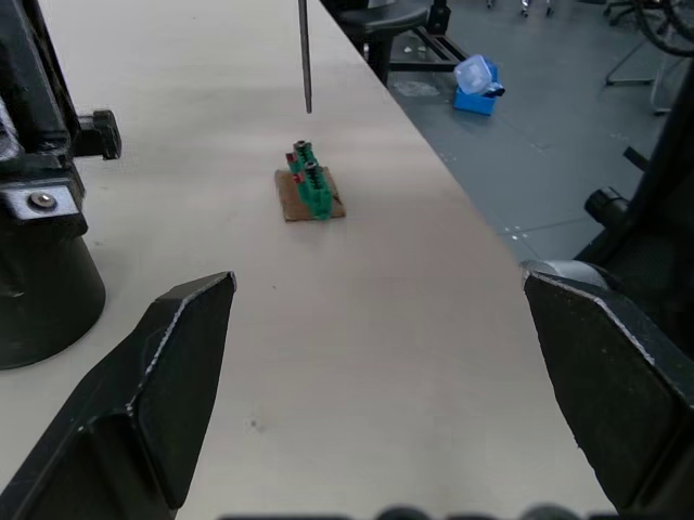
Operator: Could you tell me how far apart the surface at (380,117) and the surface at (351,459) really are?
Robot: 0.214m
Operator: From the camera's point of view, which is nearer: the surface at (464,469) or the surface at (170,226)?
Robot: the surface at (464,469)
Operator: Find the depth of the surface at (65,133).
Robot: 0.104m
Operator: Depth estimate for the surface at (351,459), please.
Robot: 0.117m
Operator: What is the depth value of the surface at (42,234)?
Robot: 0.113m
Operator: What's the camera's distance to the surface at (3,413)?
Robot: 0.121m
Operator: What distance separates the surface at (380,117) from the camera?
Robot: 0.272m
